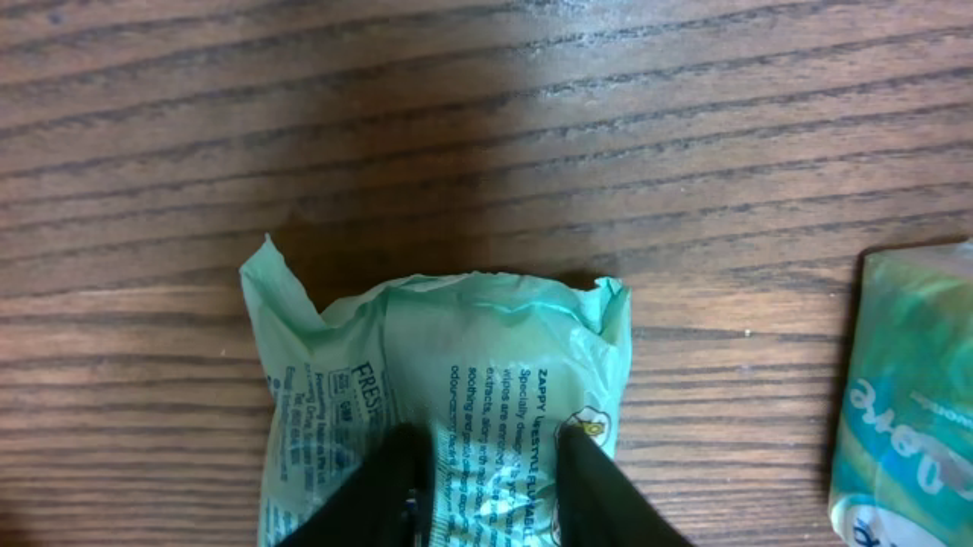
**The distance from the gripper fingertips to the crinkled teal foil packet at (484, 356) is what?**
2.0 cm

